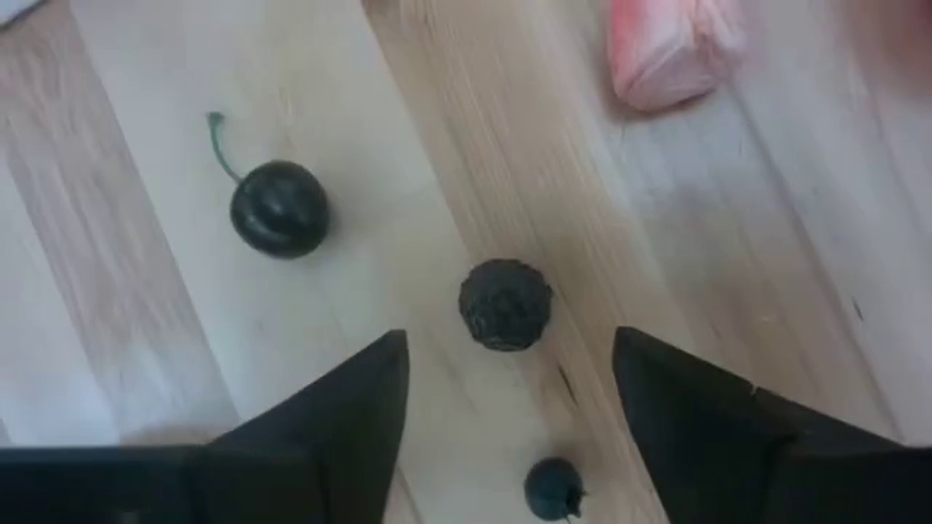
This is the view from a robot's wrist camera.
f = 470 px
[request] Would the NumPy slice img[:, img.shape[1] // 2:] include the dark cherry near (278,207)?
[reply] No
[request] Would a leftward swipe starting at the dark bumpy berry near (506,304), as seen by the camera, head toward the dark cherry near (278,207)?
[reply] Yes
